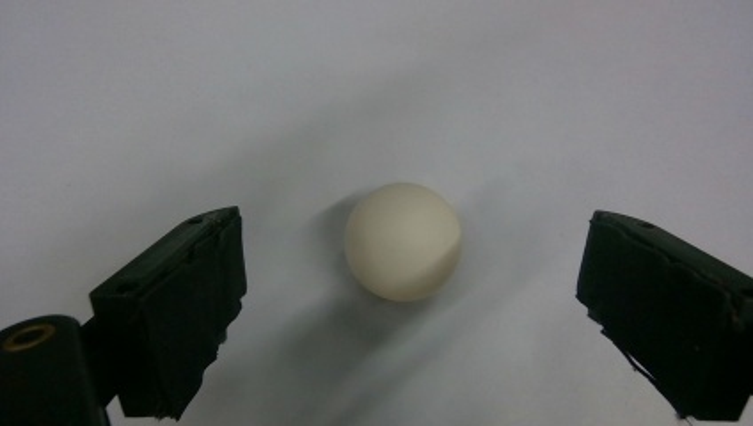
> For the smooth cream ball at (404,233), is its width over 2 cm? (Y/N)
Y
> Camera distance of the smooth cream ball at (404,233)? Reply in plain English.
Along the camera's viewing axis, the smooth cream ball at (404,233) is 4.6 in out.
